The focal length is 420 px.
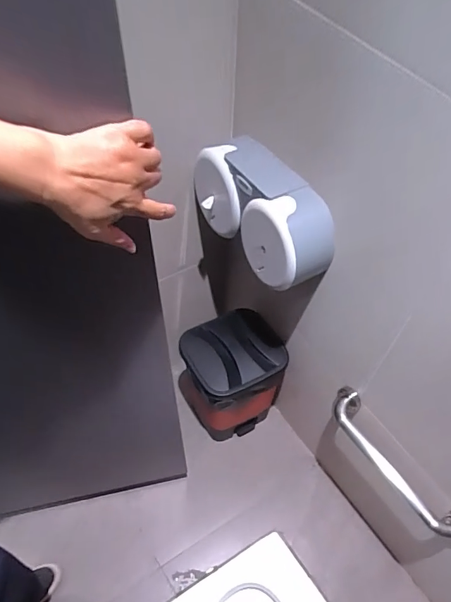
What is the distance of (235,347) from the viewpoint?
3.775 ft

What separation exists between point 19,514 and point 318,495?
0.915 m

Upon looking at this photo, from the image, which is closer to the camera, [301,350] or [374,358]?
[374,358]

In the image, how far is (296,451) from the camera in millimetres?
1300

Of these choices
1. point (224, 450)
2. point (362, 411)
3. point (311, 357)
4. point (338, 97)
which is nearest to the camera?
point (338, 97)

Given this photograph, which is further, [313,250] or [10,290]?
[313,250]

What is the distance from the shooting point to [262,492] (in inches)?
48.06

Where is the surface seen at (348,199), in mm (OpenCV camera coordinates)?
(295, -215, 1074)

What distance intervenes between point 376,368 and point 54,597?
1036mm

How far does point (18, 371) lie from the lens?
2.859 feet

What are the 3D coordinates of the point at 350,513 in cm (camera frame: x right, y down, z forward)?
(38.4, 64.3, 113.1)

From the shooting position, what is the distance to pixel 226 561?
3.475 ft

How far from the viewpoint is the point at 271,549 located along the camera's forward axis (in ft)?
3.551

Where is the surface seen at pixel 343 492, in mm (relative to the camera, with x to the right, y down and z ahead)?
(370, 597, 1177)

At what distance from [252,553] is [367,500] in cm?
37.3

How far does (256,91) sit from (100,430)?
777 millimetres

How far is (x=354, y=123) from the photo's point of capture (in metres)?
0.918

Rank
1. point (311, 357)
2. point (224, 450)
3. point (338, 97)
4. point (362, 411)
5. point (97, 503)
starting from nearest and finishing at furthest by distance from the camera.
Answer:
point (338, 97), point (362, 411), point (311, 357), point (97, 503), point (224, 450)

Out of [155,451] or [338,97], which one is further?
[155,451]

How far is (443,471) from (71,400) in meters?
0.849

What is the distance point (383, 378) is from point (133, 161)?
0.721 metres

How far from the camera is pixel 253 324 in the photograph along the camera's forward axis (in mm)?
1239

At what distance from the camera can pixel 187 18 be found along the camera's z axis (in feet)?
2.875
